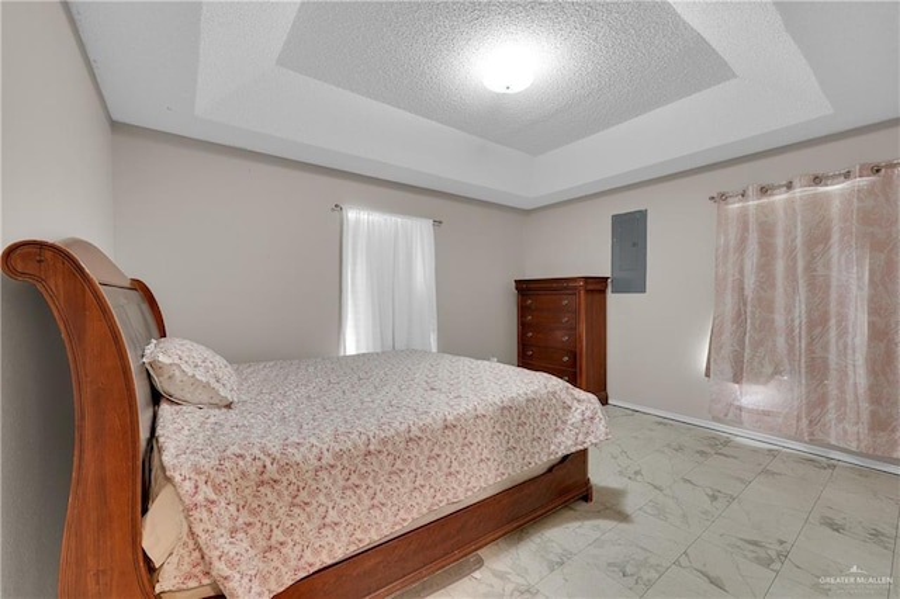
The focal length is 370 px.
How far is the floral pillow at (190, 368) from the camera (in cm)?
150.7
